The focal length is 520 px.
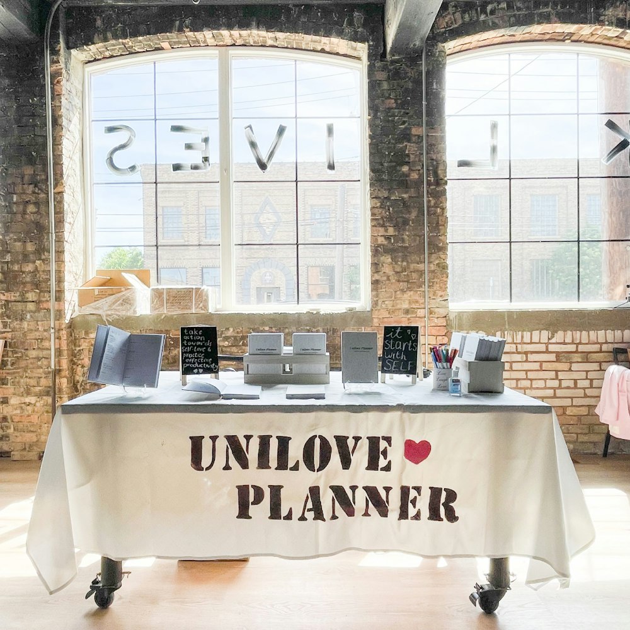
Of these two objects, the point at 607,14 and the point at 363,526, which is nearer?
the point at 363,526

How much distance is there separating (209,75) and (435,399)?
11.5 feet

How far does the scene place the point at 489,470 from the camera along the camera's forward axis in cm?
192

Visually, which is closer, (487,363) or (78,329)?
(487,363)

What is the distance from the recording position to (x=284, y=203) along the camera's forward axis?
4293 mm

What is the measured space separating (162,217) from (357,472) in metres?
3.07

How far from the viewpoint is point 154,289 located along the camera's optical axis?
13.4 ft

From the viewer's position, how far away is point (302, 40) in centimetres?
411

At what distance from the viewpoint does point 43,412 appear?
399cm

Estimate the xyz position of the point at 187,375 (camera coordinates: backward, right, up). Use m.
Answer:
(-2.44, -0.60, -0.28)

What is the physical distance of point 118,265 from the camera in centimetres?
432

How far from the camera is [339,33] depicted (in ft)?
13.1

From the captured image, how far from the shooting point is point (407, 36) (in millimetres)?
3721

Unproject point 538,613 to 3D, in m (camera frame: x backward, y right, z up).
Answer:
(-2.01, 0.86, -1.15)

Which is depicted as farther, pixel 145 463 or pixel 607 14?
pixel 607 14

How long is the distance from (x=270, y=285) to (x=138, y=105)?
185 centimetres

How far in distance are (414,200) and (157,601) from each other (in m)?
3.12

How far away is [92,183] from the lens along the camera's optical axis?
434 cm

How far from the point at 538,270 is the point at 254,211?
2.38 metres

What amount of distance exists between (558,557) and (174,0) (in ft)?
14.1

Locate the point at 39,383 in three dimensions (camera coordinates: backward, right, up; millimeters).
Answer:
(-3990, -2116, -525)
